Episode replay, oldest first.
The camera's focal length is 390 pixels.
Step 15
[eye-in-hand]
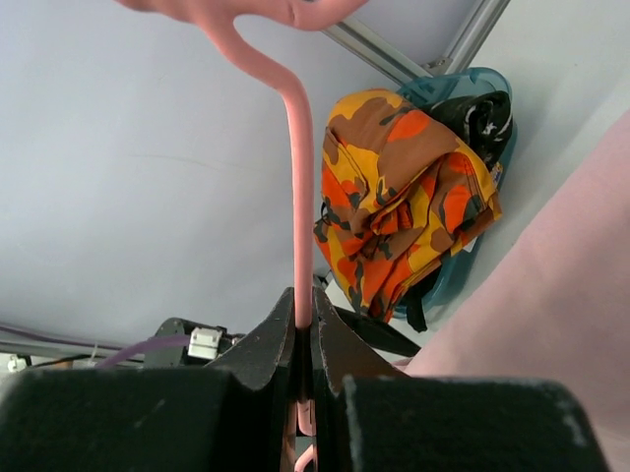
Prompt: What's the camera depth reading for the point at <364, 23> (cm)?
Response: 61.4

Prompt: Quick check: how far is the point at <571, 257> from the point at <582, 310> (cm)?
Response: 1.9

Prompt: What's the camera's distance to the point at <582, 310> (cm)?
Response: 13.3

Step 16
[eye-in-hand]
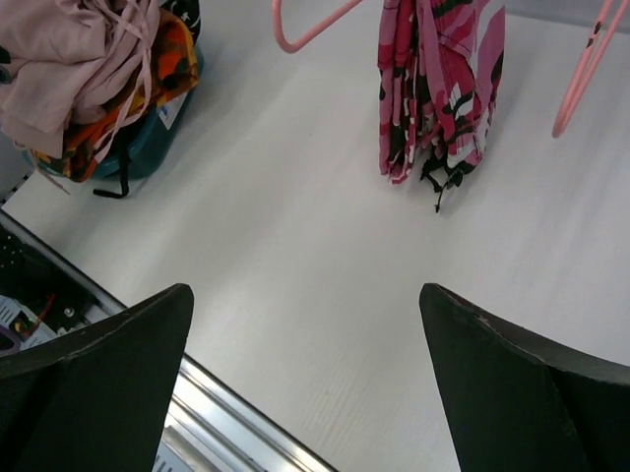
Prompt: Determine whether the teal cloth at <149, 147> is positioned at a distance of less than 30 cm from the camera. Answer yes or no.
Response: No

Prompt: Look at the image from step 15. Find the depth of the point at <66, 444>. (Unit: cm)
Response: 3.0

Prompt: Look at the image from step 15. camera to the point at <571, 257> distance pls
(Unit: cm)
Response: 13.1

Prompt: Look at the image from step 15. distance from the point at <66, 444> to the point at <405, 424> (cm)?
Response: 2.7

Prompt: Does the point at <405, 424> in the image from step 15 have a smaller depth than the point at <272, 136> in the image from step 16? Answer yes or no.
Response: Yes

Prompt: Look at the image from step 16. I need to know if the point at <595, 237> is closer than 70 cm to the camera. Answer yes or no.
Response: Yes

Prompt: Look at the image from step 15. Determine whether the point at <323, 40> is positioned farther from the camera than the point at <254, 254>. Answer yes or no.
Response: No

